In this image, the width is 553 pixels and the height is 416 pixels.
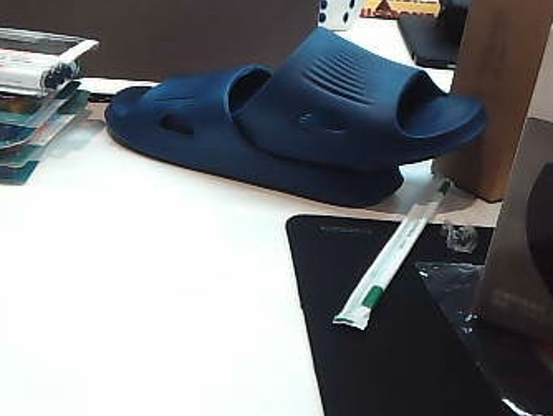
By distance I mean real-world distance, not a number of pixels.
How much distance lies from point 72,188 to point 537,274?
0.336m

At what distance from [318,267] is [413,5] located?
0.902 m

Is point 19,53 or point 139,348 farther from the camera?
point 19,53

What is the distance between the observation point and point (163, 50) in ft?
2.493

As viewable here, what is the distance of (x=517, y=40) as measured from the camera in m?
0.590

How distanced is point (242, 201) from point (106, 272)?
0.150m

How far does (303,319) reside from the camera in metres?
0.449

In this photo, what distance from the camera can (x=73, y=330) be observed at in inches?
16.14

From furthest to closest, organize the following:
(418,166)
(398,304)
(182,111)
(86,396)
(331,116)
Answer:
(418,166) → (182,111) → (331,116) → (398,304) → (86,396)

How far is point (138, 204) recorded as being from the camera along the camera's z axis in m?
0.559

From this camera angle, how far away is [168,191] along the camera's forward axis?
587 millimetres

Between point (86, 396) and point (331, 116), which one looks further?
point (331, 116)

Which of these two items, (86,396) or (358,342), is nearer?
(86,396)

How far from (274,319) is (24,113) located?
28.5cm

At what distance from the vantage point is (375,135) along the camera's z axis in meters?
0.564

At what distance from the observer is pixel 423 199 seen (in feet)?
2.010

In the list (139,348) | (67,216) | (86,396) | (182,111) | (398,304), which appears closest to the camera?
(86,396)

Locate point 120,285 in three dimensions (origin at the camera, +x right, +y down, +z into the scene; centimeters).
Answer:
(-9.6, 4.8, 45.6)

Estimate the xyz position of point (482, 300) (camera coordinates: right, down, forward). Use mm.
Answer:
(116, 53, 450)

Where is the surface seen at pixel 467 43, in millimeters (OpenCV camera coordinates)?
(152, -131, 622)

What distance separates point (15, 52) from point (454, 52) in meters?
0.636

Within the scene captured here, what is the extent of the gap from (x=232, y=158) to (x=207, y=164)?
25mm

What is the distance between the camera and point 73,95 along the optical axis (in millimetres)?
678
